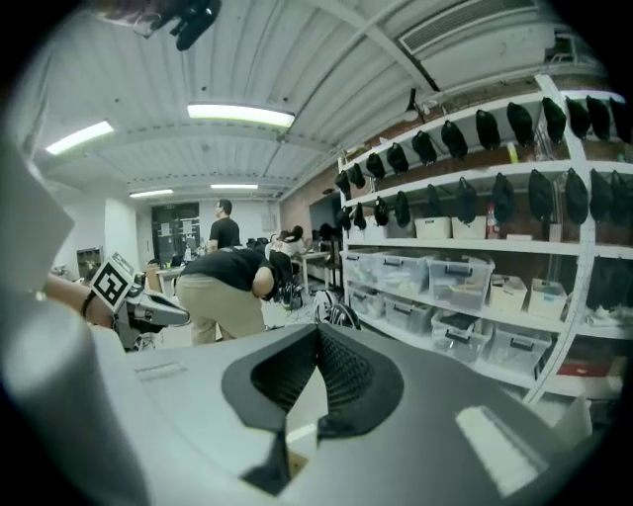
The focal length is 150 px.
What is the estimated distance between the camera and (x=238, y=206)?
4645 millimetres

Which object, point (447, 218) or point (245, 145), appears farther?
point (245, 145)

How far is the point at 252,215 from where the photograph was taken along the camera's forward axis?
15.997ft

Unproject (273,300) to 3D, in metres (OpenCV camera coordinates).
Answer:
(-0.793, 0.871, 2.472)

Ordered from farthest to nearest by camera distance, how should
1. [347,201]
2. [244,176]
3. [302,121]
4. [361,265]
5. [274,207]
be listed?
1. [274,207]
2. [244,176]
3. [302,121]
4. [347,201]
5. [361,265]

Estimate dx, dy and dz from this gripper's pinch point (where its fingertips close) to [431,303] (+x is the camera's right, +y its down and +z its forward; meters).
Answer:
(0.814, 0.326, 0.783)

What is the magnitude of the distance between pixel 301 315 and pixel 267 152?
3107 mm

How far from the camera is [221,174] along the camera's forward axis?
3.227 metres

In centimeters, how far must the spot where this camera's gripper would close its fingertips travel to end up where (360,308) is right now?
167.7

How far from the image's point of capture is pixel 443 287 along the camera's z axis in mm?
793

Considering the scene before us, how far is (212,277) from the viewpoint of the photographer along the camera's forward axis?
2.135 ft

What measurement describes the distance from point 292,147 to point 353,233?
7.540ft

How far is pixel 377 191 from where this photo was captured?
1879 millimetres

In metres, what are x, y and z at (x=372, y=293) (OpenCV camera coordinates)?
(0.552, 0.434, 1.464)

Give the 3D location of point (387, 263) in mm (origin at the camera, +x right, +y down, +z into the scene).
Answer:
(543, 98, 1126)

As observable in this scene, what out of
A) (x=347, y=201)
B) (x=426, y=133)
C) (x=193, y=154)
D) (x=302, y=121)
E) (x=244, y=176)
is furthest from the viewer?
(x=244, y=176)

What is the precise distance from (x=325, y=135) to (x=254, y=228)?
12.414ft

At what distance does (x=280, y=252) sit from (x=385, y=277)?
1.542 meters

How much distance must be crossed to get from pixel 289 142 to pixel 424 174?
1869 millimetres

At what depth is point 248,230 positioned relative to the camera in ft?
15.938

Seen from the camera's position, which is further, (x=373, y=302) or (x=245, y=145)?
(x=245, y=145)

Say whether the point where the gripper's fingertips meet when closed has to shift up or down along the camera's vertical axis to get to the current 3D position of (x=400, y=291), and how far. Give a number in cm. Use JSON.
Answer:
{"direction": "down", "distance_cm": 27.8}

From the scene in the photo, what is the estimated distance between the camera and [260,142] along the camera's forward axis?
89.72 inches

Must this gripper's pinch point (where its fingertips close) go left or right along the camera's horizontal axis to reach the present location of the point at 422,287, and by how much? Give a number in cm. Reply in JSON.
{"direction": "right", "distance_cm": 82.2}

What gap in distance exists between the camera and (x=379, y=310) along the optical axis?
1.438 m

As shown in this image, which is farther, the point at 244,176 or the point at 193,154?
the point at 244,176

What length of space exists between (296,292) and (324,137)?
8.883ft
